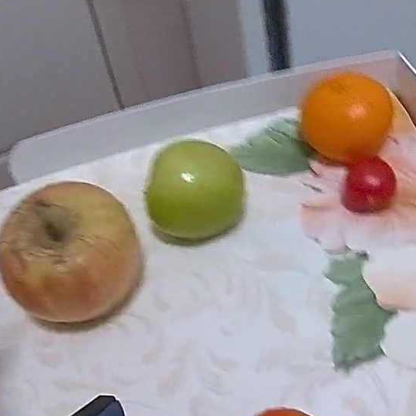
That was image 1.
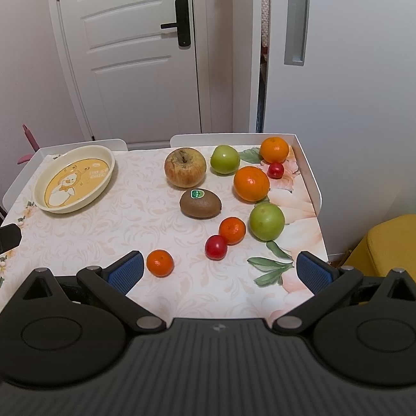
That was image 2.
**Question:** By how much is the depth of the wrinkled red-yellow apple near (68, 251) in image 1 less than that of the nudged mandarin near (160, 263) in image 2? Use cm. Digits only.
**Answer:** 4.6

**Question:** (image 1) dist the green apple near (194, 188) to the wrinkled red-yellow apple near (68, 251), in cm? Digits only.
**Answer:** 7.3

